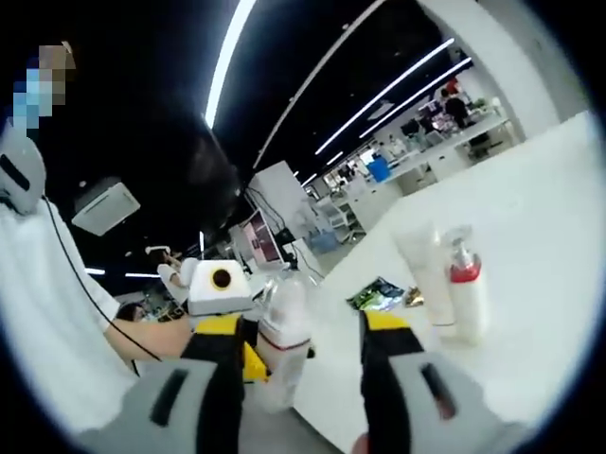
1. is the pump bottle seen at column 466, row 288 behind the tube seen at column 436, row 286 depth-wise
no
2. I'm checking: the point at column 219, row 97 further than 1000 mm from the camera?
yes
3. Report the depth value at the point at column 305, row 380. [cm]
I'd estimate 29.7 cm.
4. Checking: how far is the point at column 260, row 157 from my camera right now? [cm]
Somewhere near 431.3 cm.
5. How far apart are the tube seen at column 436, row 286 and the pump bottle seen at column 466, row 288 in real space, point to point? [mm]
~44 mm
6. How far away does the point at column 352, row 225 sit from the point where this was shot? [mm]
3615 mm or so.
